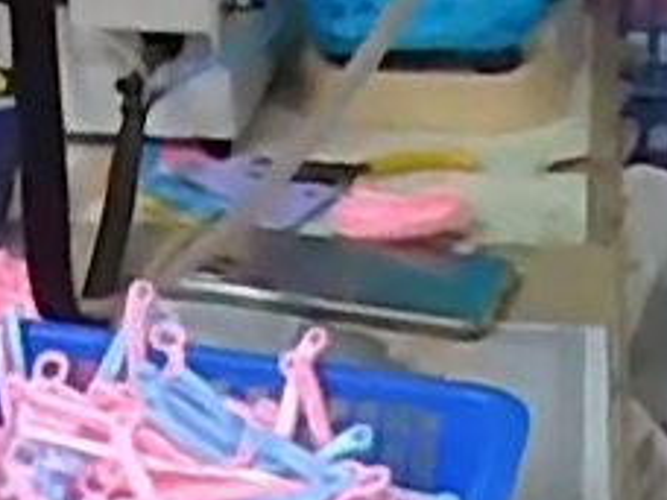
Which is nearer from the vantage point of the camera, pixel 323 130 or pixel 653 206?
pixel 323 130

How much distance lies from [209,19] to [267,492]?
38.4 cm

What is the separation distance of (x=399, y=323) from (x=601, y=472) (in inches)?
5.04

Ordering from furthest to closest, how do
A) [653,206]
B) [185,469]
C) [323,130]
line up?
[653,206], [323,130], [185,469]

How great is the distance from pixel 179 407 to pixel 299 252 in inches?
10.37

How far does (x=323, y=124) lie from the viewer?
0.993m

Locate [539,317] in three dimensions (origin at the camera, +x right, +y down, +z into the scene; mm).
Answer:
(93, 30, 763)

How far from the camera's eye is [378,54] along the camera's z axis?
3.106 feet

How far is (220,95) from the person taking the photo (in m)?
0.909

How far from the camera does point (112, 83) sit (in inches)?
35.05

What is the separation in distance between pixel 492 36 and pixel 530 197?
105mm

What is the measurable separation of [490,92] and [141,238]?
0.225m

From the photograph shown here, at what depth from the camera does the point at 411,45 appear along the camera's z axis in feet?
3.077

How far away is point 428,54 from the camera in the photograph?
0.939 m

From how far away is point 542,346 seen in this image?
72.9 cm

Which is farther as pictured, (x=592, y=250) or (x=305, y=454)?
(x=592, y=250)

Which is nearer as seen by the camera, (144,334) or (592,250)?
(144,334)

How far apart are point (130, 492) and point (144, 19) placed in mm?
390

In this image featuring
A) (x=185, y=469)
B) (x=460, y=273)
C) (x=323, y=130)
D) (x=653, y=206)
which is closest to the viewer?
(x=185, y=469)

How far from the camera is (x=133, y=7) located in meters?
0.866

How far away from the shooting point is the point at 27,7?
581 millimetres

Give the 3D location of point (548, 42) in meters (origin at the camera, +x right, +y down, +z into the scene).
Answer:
(0.126, -0.122, 0.984)

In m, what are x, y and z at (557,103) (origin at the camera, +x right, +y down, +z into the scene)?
(0.126, -0.083, 0.947)
